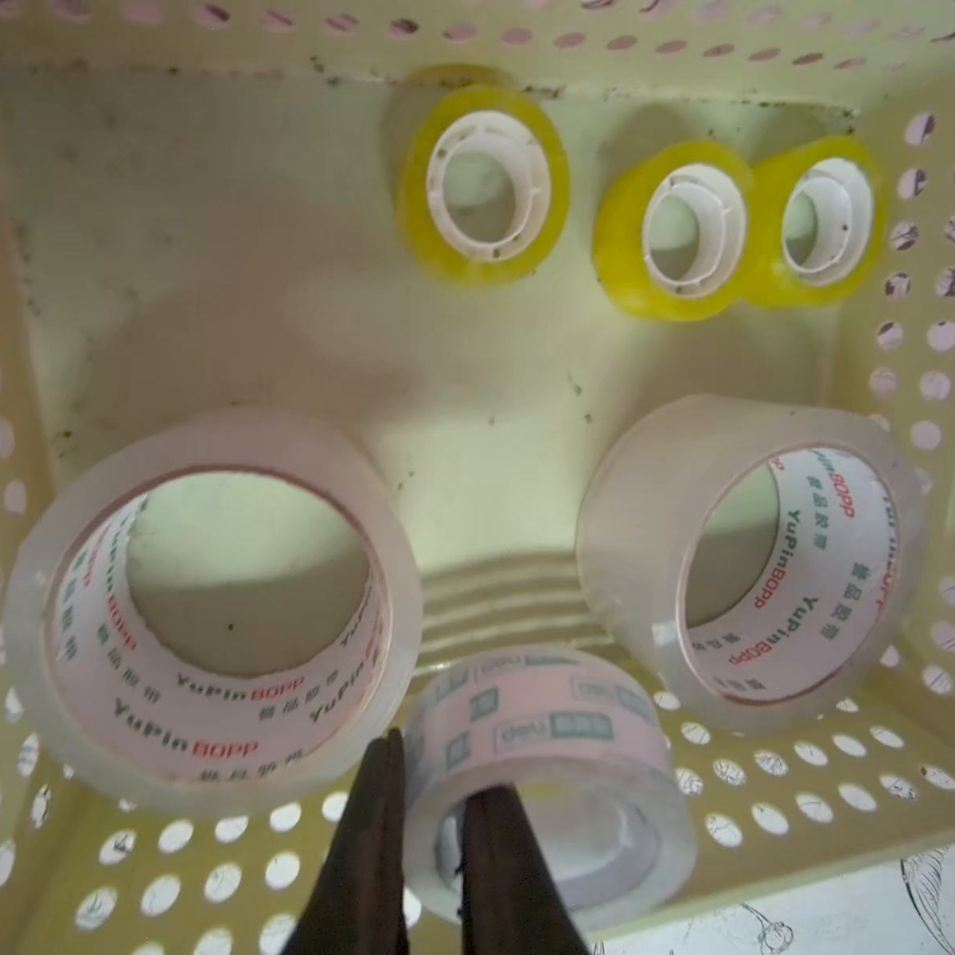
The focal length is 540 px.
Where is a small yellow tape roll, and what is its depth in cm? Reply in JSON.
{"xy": [824, 177], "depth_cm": 17.0}
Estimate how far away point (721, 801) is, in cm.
16.3
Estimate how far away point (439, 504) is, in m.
0.182
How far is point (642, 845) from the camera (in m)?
0.085
